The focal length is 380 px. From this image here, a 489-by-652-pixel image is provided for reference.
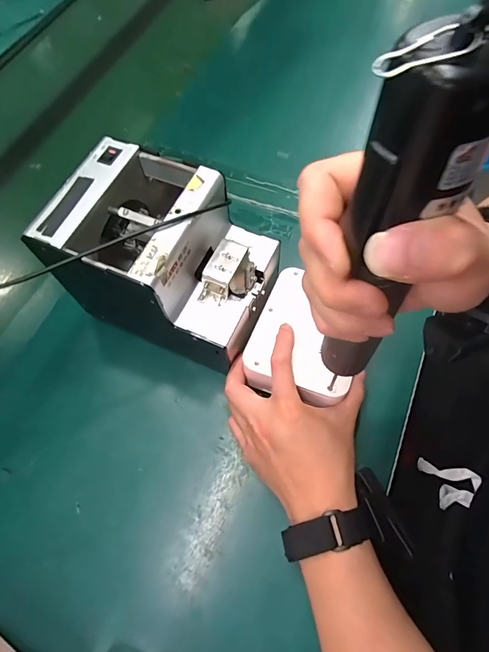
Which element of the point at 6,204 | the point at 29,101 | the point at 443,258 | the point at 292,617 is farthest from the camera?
the point at 29,101

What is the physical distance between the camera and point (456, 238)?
0.427ft

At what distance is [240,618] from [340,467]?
0.16m

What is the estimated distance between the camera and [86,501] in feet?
1.17

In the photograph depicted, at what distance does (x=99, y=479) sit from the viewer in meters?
0.37

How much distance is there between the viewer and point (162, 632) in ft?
1.02

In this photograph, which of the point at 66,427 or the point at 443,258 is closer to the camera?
the point at 443,258

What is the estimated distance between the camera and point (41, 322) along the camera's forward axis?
43.5cm

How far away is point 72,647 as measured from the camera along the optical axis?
0.30 metres

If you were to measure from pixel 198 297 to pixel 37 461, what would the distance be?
9.00 inches

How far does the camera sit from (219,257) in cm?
34.1

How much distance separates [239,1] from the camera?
0.74 metres

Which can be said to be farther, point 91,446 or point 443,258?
point 91,446

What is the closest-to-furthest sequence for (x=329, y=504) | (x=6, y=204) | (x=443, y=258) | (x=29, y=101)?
1. (x=443, y=258)
2. (x=329, y=504)
3. (x=6, y=204)
4. (x=29, y=101)

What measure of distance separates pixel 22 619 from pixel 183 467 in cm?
17.1

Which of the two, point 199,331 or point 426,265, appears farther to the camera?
point 199,331

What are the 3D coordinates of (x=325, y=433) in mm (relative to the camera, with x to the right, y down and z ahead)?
(64, 85, 302)

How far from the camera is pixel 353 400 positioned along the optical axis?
0.34 meters

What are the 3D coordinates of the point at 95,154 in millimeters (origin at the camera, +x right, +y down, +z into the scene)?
(-132, -152, 339)

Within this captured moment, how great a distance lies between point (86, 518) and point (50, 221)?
10.46 inches

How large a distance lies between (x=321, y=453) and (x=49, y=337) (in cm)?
31.9

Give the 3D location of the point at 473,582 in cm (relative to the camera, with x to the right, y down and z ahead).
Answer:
(21.6, 24.2, 35.9)

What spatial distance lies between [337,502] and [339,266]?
0.665ft
